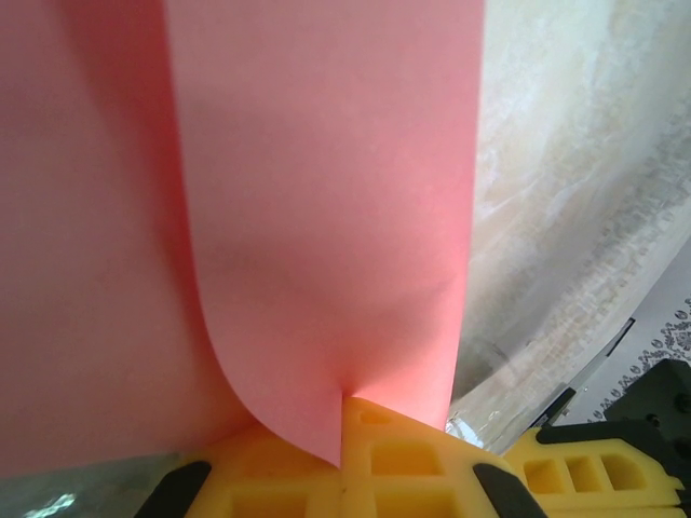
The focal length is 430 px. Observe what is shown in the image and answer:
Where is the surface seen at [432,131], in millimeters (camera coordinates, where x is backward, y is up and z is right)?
(-64, 20, 14)

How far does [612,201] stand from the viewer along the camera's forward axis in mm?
164

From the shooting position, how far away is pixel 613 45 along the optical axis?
0.091 m

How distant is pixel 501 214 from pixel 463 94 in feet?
0.143

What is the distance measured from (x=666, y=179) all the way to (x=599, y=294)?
0.087m

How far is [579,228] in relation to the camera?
0.501 ft

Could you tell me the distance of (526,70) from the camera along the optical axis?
7.4 centimetres

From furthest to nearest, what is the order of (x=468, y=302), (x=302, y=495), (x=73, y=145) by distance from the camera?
(x=468, y=302) > (x=302, y=495) > (x=73, y=145)

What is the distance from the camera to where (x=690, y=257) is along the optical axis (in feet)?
1.931

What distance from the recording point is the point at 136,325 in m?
0.048

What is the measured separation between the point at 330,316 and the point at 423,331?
0.108ft

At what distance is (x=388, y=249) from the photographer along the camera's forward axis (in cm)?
7.2

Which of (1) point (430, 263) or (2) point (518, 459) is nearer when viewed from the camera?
(1) point (430, 263)

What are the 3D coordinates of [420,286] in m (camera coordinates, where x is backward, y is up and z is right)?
(-0.086, -0.005, 0.016)

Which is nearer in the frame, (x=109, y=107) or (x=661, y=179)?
(x=109, y=107)

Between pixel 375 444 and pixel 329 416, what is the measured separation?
0.45 inches

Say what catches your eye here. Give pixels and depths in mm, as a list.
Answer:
- paper (324, 217): 59 mm

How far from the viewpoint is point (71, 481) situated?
0.055m
